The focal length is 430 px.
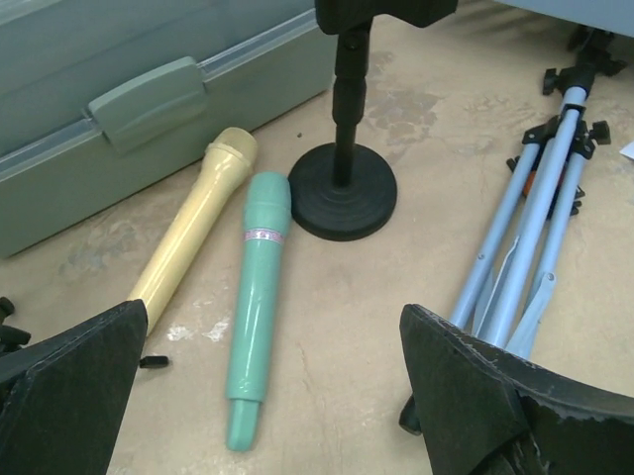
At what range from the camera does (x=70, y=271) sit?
395mm

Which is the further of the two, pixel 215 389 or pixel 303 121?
pixel 303 121

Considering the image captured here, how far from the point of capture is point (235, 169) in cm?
40.4

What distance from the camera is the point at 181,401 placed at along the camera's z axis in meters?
0.343

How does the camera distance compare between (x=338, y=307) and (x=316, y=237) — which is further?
(x=316, y=237)

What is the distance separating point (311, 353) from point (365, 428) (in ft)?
0.235

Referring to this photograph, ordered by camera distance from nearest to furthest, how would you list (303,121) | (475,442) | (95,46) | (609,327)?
(475,442) → (95,46) → (609,327) → (303,121)

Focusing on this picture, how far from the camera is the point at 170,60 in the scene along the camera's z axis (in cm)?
33.8

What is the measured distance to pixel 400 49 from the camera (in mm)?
529

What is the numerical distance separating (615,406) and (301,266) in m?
0.338

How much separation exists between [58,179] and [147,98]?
10.6cm

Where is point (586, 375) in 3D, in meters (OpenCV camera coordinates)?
(0.217, 0.112, 0.354)

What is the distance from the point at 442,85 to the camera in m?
0.500

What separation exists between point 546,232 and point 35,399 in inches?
16.70

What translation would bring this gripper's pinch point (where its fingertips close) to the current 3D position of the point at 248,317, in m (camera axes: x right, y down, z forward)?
(-0.041, 0.040, 0.196)

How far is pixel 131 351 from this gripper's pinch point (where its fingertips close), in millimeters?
47

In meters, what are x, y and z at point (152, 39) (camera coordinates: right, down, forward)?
(-0.126, -0.152, 0.318)

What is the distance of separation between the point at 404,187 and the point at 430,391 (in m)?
0.337

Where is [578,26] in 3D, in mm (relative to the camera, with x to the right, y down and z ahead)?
(321, -260, 541)

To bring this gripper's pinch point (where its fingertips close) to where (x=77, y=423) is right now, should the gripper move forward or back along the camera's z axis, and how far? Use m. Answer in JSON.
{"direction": "back", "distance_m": 0.051}

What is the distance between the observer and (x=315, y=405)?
0.343 metres

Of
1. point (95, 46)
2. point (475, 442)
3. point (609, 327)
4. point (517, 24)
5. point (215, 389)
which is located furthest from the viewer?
point (517, 24)

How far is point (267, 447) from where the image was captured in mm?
329

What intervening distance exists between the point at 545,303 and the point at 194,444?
0.959ft

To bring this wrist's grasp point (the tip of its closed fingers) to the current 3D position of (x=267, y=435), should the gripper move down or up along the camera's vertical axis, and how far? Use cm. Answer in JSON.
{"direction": "down", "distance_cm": 13.1}

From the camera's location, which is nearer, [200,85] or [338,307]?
[200,85]

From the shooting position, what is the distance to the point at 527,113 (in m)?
0.480
